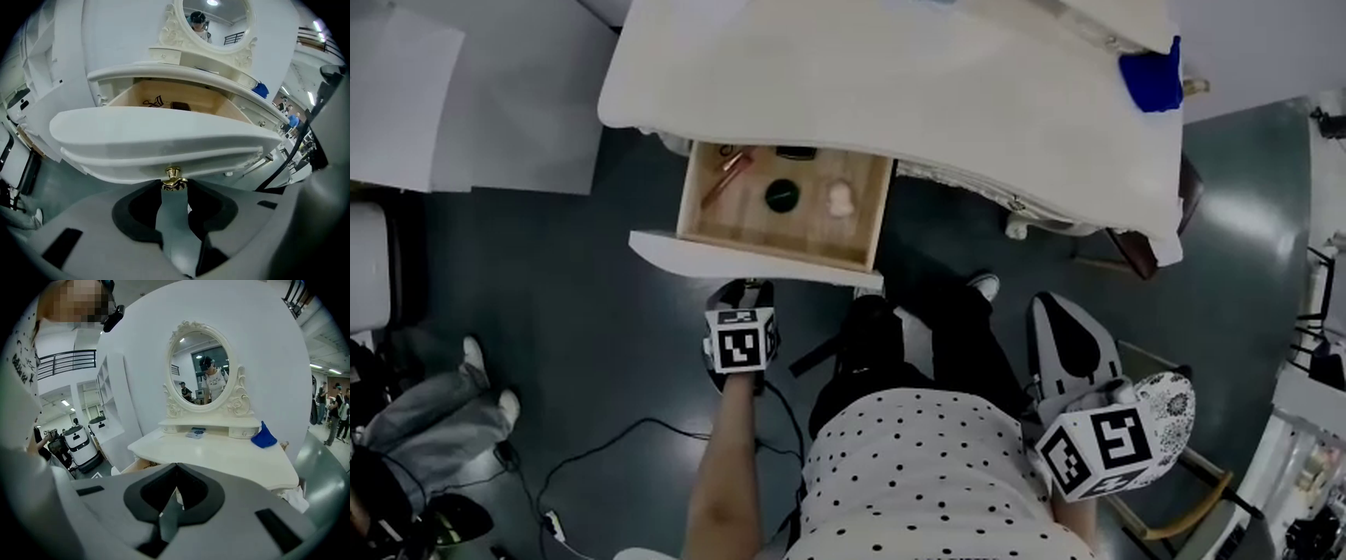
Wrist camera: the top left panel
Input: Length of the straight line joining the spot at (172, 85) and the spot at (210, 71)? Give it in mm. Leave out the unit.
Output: 432
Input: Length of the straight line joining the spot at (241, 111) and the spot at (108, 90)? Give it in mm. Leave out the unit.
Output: 482
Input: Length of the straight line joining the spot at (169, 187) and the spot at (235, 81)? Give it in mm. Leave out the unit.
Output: 673
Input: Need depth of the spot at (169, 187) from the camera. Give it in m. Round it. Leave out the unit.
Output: 0.09
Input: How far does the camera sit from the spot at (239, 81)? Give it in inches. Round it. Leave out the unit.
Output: 15
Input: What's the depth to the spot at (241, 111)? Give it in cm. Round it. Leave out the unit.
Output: 26
